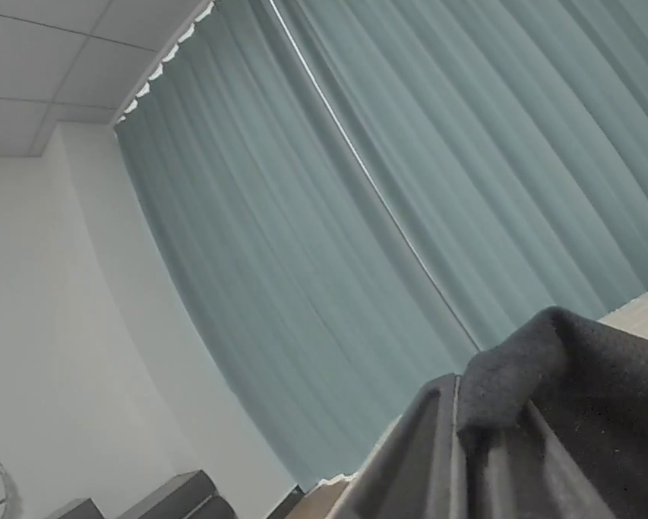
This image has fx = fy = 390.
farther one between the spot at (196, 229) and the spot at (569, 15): The spot at (196, 229)
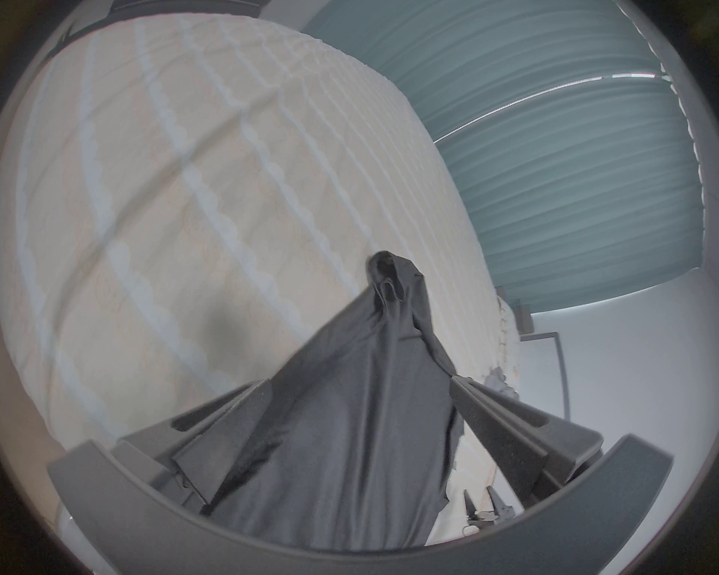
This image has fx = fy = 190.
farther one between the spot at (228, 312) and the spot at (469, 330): The spot at (469, 330)
